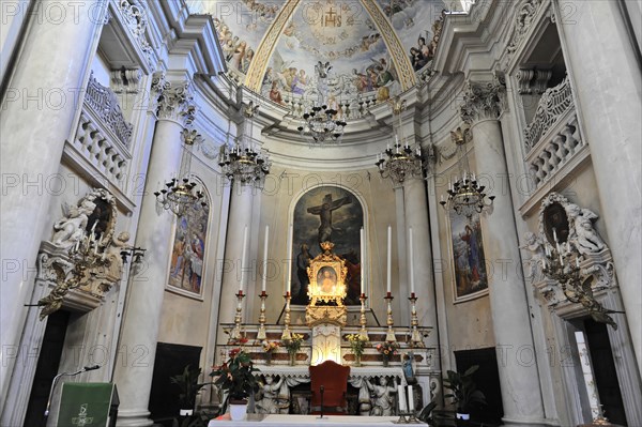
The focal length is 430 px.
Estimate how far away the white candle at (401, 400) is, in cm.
444.9
